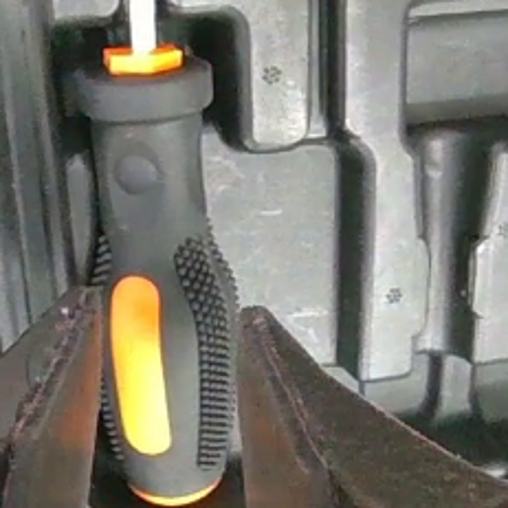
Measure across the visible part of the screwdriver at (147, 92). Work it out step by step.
Physical span: about 2.4 cm
Endpoints: (77, 98), (211, 87)
Apparent span = sqrt((211 - 77)^2 + (98 - 87)^2) = 134 px
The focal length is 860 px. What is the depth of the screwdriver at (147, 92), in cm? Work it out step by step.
Depth = focal length * physical span / apparent span = 860 * 2.4 / 134 = 15.4 cm
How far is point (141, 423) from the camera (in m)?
0.172
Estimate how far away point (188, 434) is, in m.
0.174
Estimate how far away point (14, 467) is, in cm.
7.8
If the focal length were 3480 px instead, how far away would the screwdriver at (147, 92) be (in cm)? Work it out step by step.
Depth = focal length * physical span / apparent span = 3480 * 2.4 / 134 = 62.3 cm
